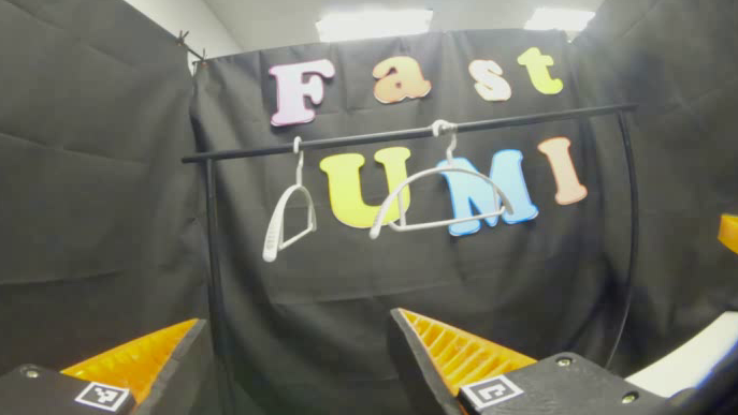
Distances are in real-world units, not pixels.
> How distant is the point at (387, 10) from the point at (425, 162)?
Approximately 81.7 inches
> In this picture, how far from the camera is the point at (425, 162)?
Approximately 44.9 inches
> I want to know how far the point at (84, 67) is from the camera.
Approximately 26.7 inches
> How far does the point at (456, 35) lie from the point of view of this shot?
Approximately 49.2 inches
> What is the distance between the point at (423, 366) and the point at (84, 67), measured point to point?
Approximately 45.3 inches
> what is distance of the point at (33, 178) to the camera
Approximately 20.1 inches
